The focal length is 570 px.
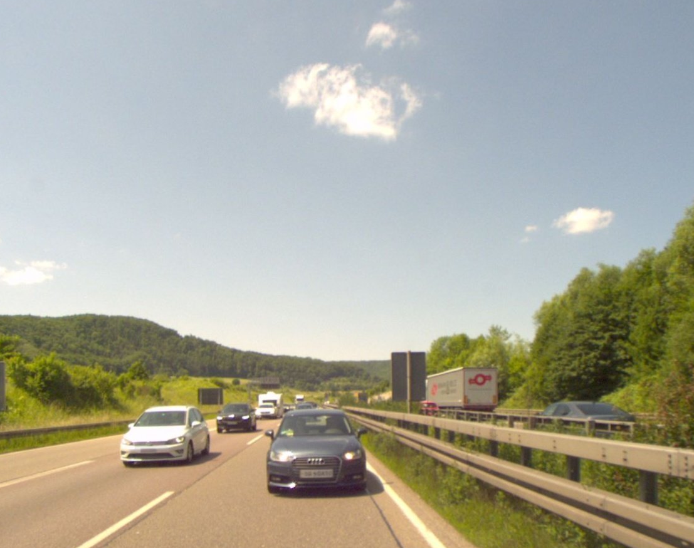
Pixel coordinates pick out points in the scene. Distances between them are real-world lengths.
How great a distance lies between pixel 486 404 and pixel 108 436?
83.1 ft

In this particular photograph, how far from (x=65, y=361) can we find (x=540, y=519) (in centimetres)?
4066

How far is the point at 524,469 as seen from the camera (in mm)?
6941

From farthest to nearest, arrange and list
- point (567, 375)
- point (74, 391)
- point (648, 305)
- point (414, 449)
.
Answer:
point (567, 375), point (648, 305), point (74, 391), point (414, 449)

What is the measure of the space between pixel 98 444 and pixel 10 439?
12.4 ft

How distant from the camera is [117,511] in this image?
8.33m

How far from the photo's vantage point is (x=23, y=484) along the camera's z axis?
449 inches

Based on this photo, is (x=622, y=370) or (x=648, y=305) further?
(x=622, y=370)

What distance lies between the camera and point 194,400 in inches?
2941

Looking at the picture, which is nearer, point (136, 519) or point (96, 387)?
point (136, 519)

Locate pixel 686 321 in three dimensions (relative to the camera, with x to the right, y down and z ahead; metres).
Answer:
(19.69, 3.04, 35.08)

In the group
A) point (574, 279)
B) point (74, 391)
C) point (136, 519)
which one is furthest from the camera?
point (574, 279)

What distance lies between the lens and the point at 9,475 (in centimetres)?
1325

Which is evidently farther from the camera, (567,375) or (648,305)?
(567,375)

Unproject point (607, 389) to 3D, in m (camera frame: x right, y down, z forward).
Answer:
(22.16, 10.13, 49.65)

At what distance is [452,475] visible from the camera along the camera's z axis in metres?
9.08

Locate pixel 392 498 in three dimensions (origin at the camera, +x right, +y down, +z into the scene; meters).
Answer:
(0.74, 3.70, 8.98)

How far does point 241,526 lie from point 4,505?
4974 mm

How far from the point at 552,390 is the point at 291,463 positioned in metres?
49.5

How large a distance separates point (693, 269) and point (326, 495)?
43.2 meters

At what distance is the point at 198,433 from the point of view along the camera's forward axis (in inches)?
600

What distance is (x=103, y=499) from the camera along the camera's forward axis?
953 cm

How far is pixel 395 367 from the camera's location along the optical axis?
23.2 m
